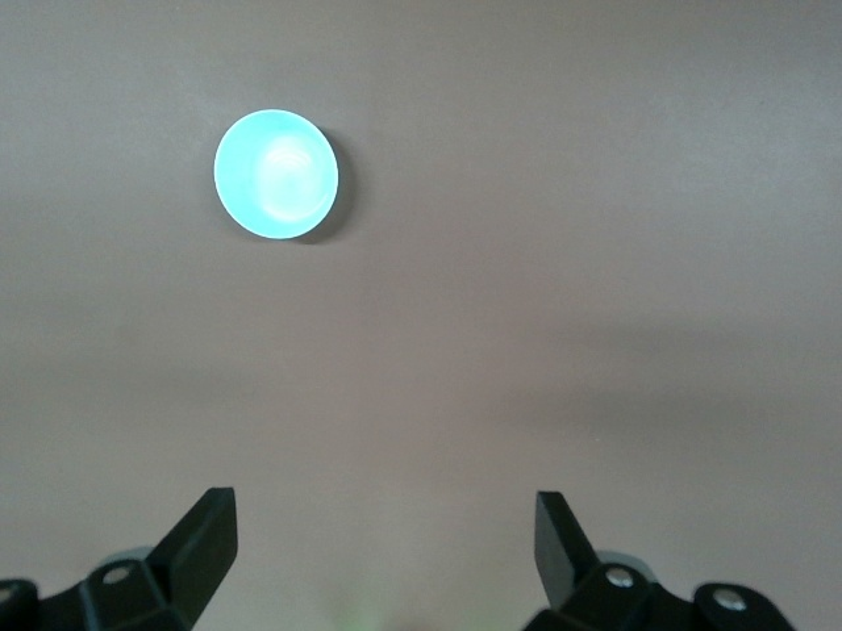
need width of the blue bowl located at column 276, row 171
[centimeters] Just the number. 11.6
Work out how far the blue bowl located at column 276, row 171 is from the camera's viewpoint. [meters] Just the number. 0.515
